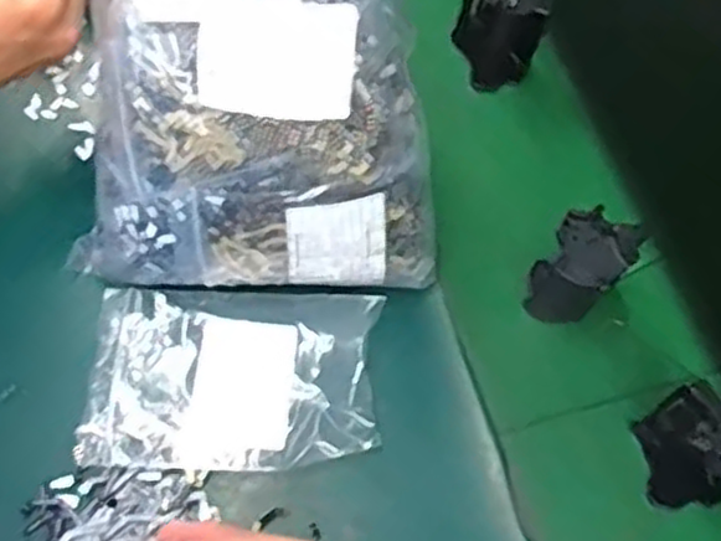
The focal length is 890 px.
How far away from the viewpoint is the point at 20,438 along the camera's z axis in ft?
1.46

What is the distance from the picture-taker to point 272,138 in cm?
39.8

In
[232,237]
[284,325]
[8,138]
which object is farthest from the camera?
[8,138]

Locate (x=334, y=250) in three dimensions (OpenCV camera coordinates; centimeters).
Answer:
(-1.3, -1.0, 44.2)

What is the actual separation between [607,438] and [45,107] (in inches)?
14.75

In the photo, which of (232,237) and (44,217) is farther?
(44,217)

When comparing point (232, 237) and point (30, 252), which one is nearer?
point (232, 237)

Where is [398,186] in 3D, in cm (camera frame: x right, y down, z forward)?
(1.9, -4.1, 43.6)

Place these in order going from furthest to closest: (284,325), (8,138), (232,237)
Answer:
1. (8,138)
2. (284,325)
3. (232,237)

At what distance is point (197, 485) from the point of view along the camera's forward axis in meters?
0.43

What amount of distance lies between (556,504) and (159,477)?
199mm

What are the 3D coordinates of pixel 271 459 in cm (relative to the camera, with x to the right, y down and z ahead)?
(-4.4, 9.4, 43.9)

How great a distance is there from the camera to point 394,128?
1.407 ft

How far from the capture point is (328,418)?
439 mm

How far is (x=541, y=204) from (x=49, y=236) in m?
0.29

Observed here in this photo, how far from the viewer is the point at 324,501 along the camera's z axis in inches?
17.34

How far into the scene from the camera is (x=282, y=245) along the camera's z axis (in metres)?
0.43

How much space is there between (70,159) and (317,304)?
174 millimetres

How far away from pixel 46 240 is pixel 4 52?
0.372ft

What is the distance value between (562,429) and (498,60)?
234mm

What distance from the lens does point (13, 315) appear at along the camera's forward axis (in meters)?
0.47

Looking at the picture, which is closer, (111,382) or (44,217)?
(111,382)

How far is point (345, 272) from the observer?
1.491 feet
